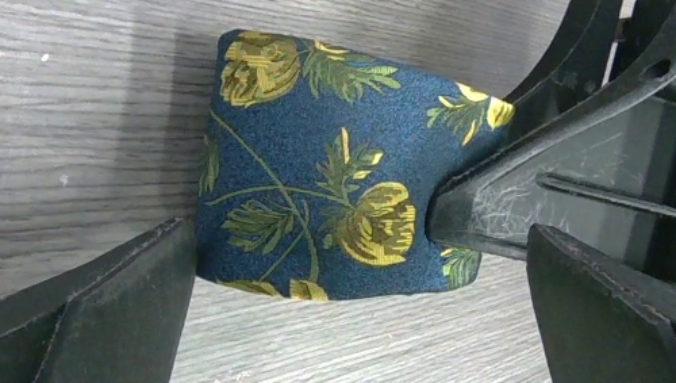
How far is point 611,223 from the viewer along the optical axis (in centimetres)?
17.1

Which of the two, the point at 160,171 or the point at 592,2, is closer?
the point at 160,171

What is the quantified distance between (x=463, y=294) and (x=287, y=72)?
0.521 feet

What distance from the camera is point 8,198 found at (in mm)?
144

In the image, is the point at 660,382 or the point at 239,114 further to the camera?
the point at 239,114

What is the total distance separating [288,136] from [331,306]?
0.298 feet

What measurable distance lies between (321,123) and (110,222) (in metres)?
0.064

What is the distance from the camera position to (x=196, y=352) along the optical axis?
0.184 meters

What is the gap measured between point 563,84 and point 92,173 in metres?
0.157

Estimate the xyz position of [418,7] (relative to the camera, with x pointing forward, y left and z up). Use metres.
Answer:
(0.220, -0.031, 0.071)

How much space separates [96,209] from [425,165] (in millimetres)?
87

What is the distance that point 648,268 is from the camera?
17.5cm

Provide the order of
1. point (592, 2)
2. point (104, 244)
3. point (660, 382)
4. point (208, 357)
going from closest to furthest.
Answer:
point (660, 382)
point (104, 244)
point (208, 357)
point (592, 2)

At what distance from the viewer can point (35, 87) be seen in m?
0.143

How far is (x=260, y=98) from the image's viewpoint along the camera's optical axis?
145 mm

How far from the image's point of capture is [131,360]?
113 mm

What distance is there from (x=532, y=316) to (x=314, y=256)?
0.198 metres

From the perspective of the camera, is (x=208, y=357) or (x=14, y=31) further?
(x=208, y=357)

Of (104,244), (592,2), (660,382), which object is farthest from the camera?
(592,2)

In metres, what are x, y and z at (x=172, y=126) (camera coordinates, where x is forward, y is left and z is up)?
(0.167, 0.046, 0.019)

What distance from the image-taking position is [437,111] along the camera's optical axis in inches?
5.93

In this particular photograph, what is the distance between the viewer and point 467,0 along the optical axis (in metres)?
0.236

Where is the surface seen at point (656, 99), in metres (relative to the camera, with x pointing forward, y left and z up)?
(0.165, -0.093, 0.027)
